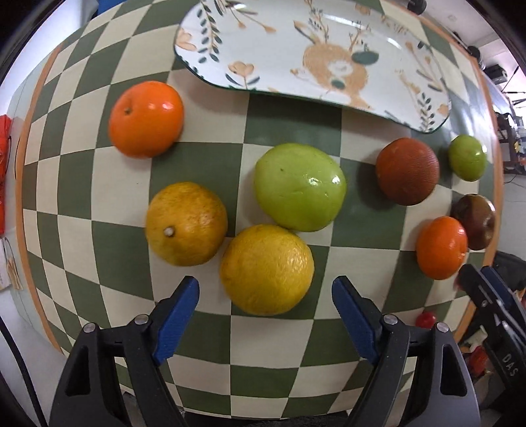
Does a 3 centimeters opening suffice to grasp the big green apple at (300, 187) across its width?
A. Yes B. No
B
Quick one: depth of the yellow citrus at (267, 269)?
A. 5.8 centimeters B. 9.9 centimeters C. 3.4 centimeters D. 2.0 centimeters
B
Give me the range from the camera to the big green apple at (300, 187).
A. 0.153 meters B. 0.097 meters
B
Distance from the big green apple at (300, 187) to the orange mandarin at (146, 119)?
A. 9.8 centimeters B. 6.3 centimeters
A
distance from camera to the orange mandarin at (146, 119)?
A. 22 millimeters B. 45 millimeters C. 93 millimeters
C
